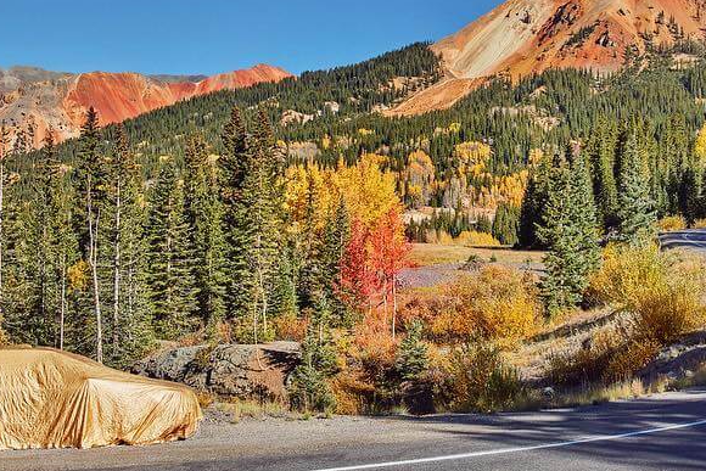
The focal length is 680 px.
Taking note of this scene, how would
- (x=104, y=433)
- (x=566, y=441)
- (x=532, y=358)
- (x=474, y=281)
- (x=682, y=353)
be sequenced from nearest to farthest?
(x=566, y=441) → (x=104, y=433) → (x=682, y=353) → (x=532, y=358) → (x=474, y=281)

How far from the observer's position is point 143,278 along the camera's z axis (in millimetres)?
53444

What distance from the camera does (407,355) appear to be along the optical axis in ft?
96.1

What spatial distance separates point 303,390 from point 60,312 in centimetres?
3054

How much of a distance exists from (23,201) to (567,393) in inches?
2444

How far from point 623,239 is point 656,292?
33914mm

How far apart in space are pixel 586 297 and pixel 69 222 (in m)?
46.6

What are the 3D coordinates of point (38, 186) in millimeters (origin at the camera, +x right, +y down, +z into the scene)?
(-25273, -4153, 58334)

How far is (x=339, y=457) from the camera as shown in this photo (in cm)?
1001

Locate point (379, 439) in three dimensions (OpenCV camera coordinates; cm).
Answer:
(46, 324, 1119)

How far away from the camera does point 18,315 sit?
53.6 metres

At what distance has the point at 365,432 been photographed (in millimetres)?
12112

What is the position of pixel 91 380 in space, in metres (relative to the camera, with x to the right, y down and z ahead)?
(-4.55, 2.52, 12.90)

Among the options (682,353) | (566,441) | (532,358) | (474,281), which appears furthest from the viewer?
(474,281)

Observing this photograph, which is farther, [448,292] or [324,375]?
[448,292]

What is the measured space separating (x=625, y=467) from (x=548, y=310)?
33523 mm

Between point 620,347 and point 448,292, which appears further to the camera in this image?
point 448,292

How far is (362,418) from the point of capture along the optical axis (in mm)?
15142

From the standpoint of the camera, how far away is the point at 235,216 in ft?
185

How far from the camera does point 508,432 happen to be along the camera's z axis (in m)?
11.3

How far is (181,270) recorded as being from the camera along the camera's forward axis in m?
56.5

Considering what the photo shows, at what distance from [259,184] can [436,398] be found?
35.1 metres

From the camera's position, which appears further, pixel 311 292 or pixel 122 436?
pixel 311 292
